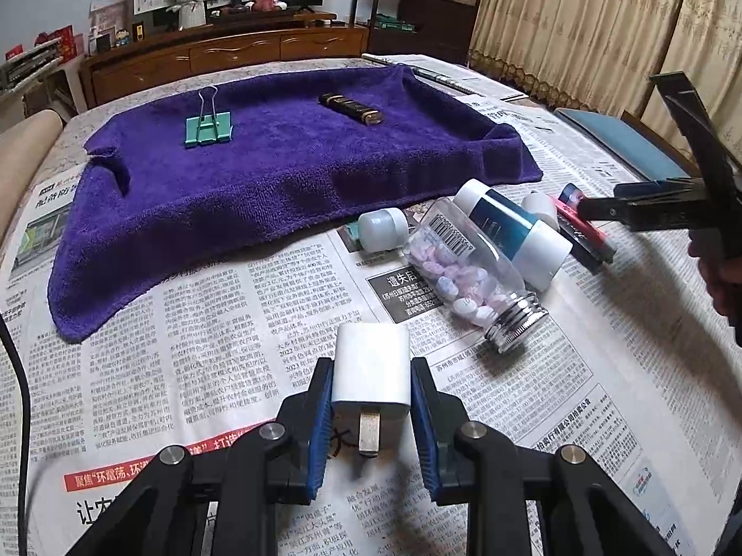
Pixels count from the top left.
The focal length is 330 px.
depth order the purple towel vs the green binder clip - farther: green binder clip
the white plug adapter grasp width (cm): 2.4
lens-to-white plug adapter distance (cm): 9.9
